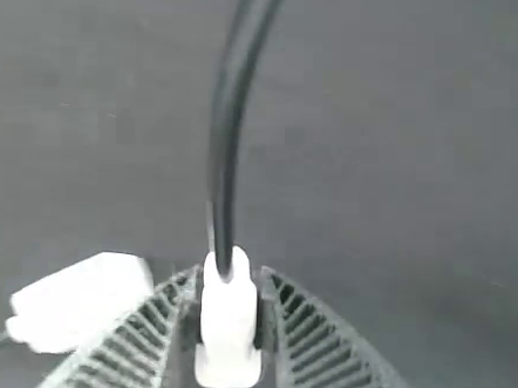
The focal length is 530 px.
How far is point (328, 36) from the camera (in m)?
0.27
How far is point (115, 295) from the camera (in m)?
0.23
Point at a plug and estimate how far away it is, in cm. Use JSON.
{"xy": [227, 345], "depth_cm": 12.2}
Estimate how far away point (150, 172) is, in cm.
25.8
